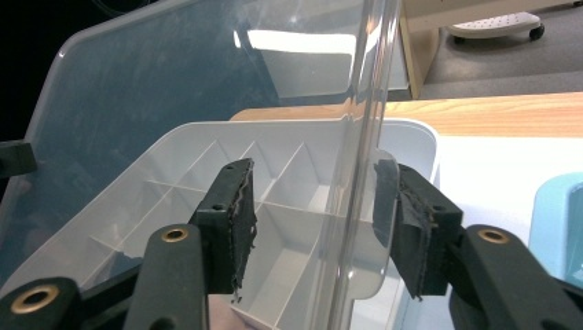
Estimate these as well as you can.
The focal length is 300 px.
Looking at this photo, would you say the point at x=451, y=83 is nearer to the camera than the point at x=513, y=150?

No

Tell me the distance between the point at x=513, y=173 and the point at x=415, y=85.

About 1.28 metres

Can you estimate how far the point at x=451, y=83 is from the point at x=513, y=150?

About 1.33 metres

